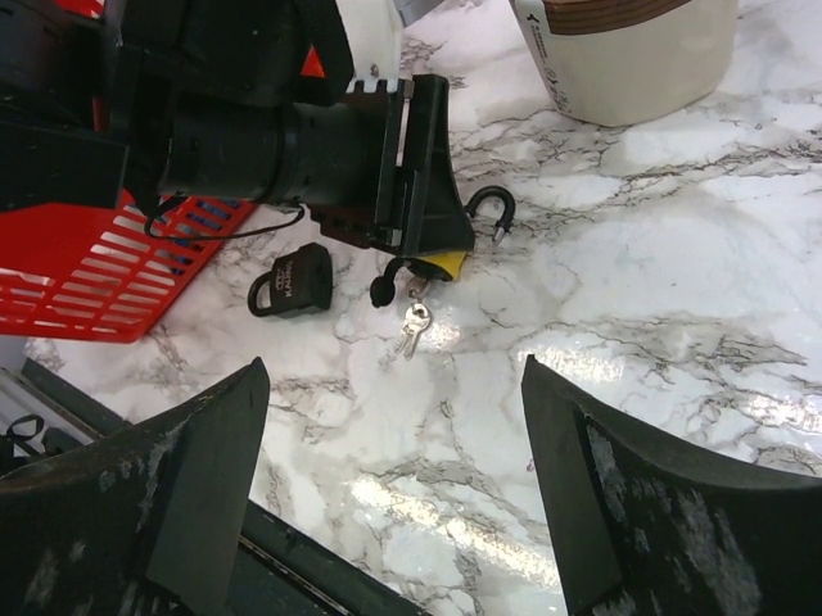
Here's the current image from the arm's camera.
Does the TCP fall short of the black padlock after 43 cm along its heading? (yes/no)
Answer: No
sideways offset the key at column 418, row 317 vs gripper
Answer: Right: 1.0 cm
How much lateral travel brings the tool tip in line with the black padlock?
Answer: Left: 8.3 cm
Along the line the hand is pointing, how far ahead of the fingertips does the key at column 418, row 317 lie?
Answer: Approximately 15.7 cm
